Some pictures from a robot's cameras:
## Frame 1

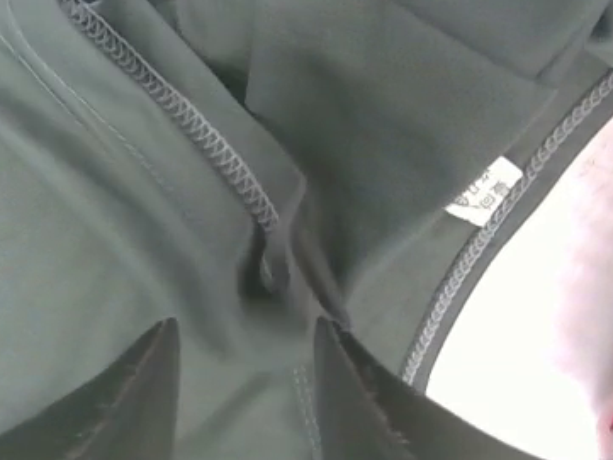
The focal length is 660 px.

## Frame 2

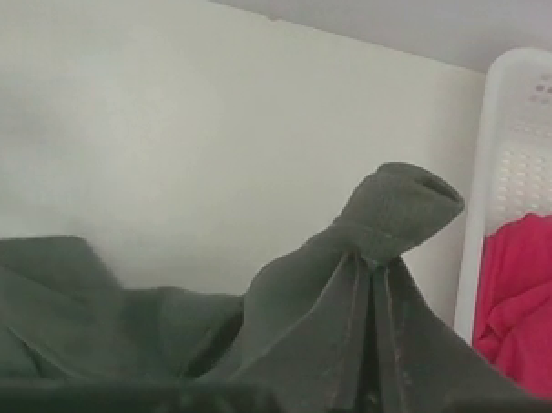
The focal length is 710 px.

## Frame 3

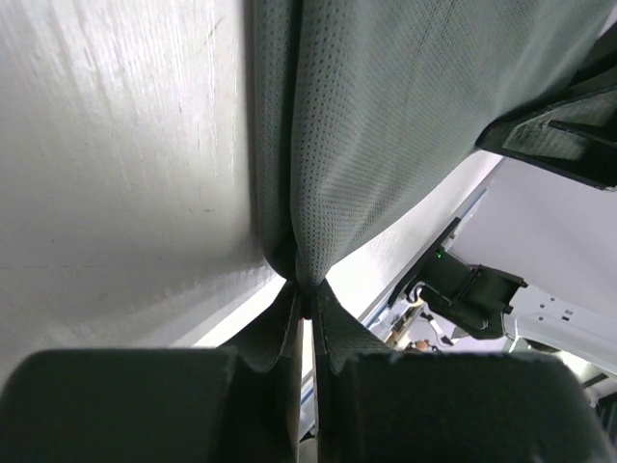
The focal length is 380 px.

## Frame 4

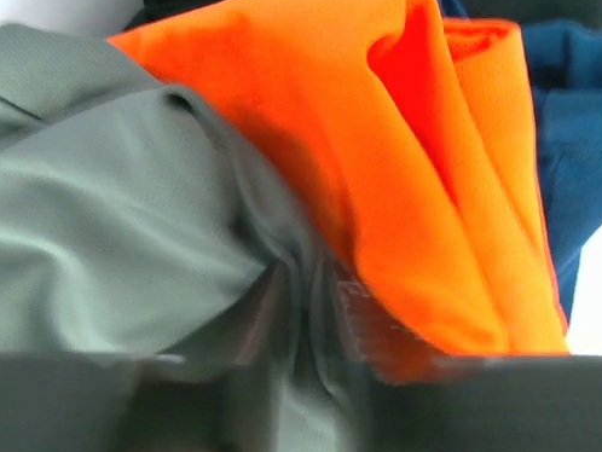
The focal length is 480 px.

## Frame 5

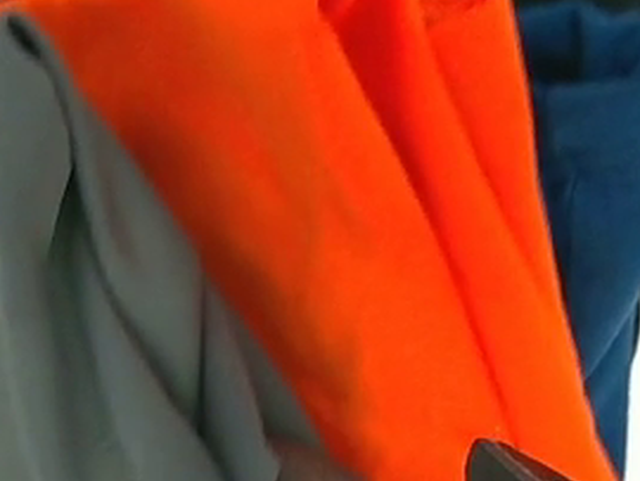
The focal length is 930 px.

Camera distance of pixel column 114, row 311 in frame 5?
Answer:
about 17.9 cm
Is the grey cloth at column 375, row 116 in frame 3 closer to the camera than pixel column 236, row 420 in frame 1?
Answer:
yes
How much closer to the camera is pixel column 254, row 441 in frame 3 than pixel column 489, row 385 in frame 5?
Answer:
13.7 cm
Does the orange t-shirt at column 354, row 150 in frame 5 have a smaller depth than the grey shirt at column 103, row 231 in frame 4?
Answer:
no
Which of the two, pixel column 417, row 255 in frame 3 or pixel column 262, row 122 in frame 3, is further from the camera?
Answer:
pixel column 417, row 255 in frame 3
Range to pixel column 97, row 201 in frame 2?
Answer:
about 62.6 cm
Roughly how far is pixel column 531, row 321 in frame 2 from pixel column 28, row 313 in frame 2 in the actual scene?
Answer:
about 38.9 cm
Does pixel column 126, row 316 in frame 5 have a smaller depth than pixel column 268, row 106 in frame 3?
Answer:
no
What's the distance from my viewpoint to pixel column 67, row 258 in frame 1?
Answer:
about 20.8 cm
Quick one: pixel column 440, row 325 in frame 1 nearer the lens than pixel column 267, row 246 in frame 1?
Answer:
no
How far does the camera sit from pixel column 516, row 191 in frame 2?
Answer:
about 63.3 cm
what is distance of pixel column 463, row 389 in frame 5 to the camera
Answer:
about 18.9 cm
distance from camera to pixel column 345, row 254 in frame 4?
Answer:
about 13.1 cm
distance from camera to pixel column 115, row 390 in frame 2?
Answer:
about 3.5 cm
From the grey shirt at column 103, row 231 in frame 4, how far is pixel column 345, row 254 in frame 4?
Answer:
about 7.9 cm
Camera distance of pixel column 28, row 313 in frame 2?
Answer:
about 58.4 cm
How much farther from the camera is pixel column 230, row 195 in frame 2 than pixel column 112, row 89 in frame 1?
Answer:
46.2 cm
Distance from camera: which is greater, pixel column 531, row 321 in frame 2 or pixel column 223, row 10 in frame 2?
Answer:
pixel column 223, row 10 in frame 2
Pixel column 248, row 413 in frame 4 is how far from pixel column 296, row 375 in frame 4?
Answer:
about 7.2 cm
